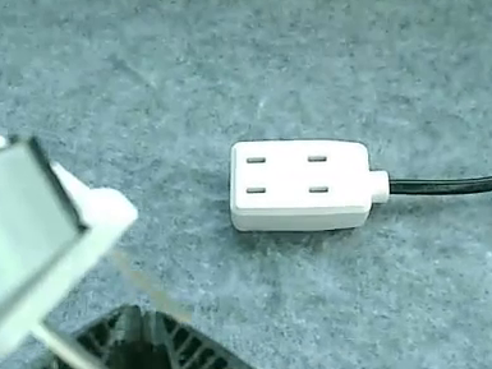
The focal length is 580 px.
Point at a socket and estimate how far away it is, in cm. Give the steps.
Pixel: (299, 187)
Edges: (229, 186), (388, 184)
Size in the image = √((388 − 229)² + (186 − 184)²) = 159 px
Physical size ≈ 5.7 cm
Distance = focal length × physical size ÷ size in the image = 580 × 5.7 ÷ 159 = 20.8 cm
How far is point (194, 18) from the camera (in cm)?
27.4
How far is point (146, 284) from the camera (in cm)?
21.6
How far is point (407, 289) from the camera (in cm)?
20.3
